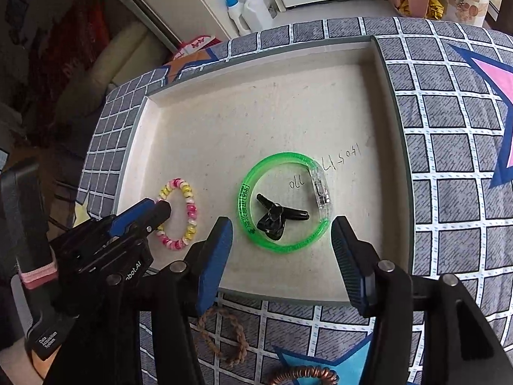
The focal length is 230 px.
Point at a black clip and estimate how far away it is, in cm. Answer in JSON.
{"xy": [271, 223], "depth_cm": 16.5}
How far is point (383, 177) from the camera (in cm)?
16.3
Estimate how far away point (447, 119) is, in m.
0.16
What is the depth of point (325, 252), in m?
0.16
